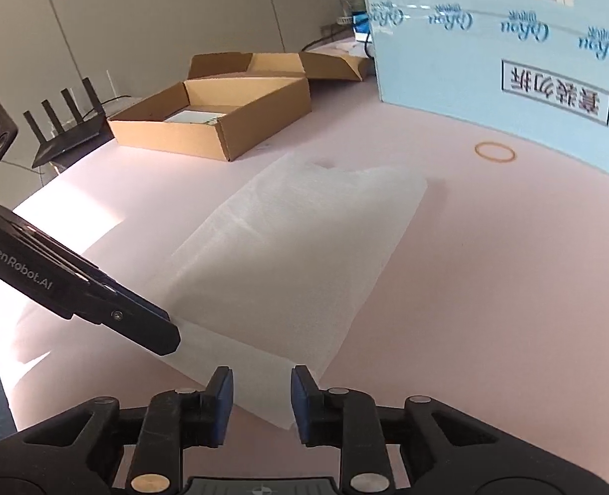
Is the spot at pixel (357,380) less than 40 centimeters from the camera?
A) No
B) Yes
B)
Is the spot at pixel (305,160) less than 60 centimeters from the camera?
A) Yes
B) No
A)
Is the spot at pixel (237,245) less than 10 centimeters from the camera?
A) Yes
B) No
B)
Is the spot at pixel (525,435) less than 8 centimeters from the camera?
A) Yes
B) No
B)
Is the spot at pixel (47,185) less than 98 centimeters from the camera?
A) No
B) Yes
B)
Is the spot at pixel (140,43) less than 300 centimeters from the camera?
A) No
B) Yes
B)
